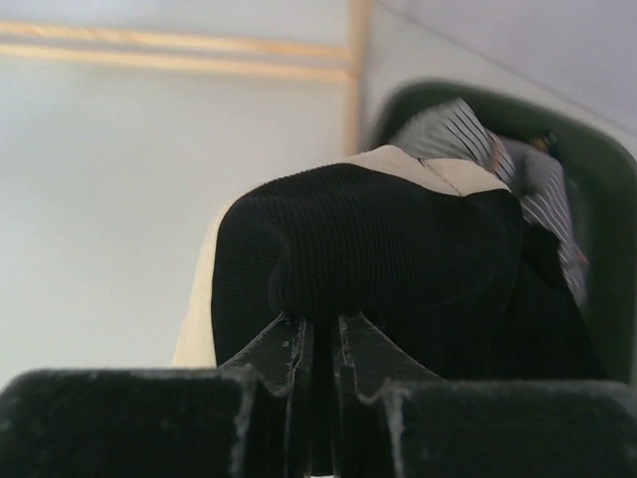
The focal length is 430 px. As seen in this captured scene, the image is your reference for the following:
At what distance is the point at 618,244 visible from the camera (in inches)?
13.85

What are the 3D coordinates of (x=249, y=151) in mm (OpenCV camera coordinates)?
(-70, -88, 435)

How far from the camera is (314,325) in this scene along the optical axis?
0.102 metres

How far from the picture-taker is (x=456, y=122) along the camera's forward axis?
0.324 meters

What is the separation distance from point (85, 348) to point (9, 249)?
12.0cm

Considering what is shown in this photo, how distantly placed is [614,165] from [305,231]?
0.395 metres

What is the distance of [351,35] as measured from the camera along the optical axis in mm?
495

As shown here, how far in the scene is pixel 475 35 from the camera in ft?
1.623

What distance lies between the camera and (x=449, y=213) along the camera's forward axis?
152 mm

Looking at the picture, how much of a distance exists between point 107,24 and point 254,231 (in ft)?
1.604

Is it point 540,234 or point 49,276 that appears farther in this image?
point 49,276

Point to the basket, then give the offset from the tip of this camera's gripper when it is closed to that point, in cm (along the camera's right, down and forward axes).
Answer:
(614,199), offset (26.6, -5.2, 22.9)

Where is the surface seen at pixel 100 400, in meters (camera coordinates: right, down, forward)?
(-0.017, 0.013, 0.034)

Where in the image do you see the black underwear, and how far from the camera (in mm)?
(370, 240), 120 mm

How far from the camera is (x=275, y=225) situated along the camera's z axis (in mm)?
121

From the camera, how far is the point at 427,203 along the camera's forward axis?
14.6 cm

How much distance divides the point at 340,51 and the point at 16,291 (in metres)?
0.390

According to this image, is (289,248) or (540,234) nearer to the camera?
(289,248)

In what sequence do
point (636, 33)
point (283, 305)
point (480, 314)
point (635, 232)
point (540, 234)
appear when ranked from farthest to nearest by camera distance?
point (636, 33) → point (635, 232) → point (540, 234) → point (480, 314) → point (283, 305)
